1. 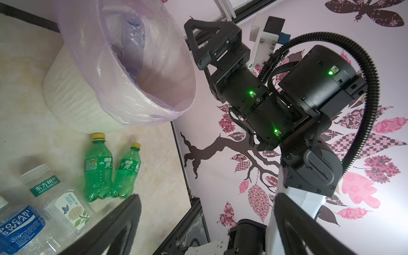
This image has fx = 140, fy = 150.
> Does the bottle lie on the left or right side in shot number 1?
left
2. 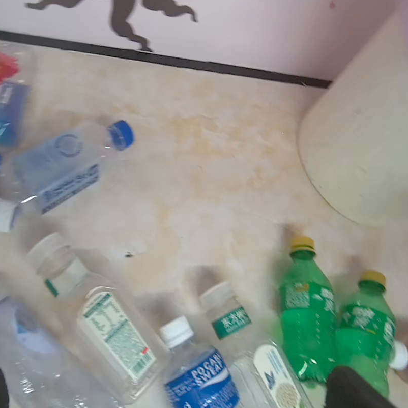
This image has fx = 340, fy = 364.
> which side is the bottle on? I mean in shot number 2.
left
